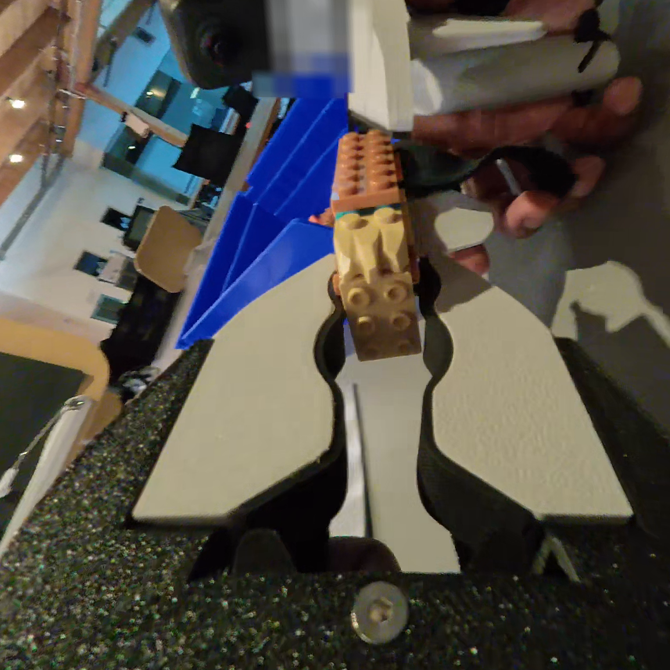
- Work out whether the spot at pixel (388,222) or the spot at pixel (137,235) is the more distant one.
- the spot at pixel (137,235)
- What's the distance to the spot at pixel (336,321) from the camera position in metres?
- about 0.103 metres
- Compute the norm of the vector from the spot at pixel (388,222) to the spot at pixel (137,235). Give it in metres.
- about 2.857 metres
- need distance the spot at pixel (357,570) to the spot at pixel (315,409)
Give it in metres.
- about 0.053 metres
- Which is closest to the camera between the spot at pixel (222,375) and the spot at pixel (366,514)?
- the spot at pixel (222,375)
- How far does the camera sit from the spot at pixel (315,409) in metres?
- about 0.081 metres
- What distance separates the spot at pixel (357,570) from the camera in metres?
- about 0.113 metres
